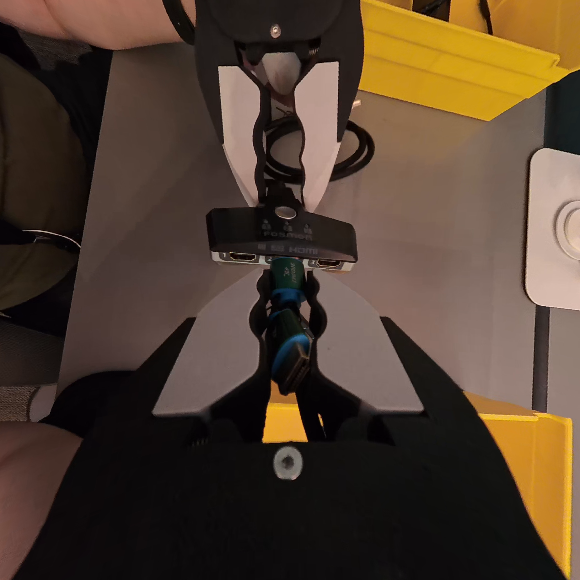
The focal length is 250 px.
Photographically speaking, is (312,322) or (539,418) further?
(539,418)

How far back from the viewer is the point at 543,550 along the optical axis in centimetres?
4.3

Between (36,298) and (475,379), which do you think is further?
(36,298)

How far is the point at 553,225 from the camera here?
1.164 ft

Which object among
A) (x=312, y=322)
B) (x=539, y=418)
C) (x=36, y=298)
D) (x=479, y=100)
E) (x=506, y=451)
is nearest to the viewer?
(x=312, y=322)

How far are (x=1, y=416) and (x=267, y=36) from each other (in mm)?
1279

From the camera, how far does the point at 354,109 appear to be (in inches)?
12.72

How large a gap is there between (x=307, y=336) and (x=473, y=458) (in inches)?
2.24

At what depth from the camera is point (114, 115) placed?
0.281m

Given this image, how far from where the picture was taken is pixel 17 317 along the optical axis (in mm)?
368

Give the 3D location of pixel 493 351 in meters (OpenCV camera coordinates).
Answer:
(0.273, 0.082, 0.339)

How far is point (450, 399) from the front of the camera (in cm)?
6.6

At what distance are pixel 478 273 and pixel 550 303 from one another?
117 mm

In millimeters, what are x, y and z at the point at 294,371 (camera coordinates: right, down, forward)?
(2, 29, 92)

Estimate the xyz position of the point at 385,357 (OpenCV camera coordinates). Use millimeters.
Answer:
(30, 21, 78)

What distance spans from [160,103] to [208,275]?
206 mm

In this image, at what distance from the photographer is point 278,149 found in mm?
307

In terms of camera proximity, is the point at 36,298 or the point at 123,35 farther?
the point at 36,298

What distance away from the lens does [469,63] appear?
0.263 meters

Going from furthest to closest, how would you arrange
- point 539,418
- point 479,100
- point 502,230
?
point 502,230 > point 479,100 > point 539,418

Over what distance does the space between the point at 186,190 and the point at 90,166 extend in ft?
0.682

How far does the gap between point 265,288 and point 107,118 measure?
0.315 m

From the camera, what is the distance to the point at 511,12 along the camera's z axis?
1.088ft
